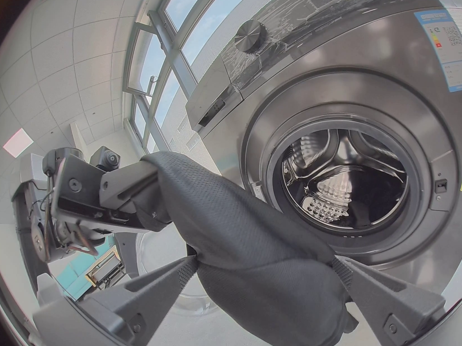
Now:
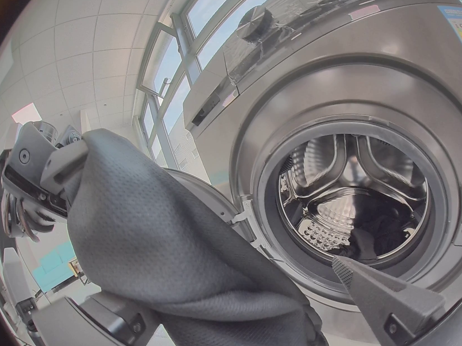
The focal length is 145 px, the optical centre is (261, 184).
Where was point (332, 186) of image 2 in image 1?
[329, 165]
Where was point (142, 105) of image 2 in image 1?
[130, 106]
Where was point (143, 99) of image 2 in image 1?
[131, 100]
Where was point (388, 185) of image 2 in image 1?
[379, 161]
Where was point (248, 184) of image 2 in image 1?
[257, 172]
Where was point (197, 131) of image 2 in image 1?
[205, 131]
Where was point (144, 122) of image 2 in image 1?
[136, 123]
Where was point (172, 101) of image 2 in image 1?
[161, 98]
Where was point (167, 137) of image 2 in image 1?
[161, 134]
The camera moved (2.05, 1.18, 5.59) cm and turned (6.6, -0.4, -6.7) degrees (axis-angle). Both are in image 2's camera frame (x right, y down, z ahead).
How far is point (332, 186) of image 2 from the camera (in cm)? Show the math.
In image 1: (329, 165)
Lens distortion: too large to triangulate
Depth by eye ~ 47.3 cm
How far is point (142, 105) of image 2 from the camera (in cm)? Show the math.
In image 1: (130, 106)
Lens distortion: too large to triangulate
Depth by eye ~ 254.3 cm
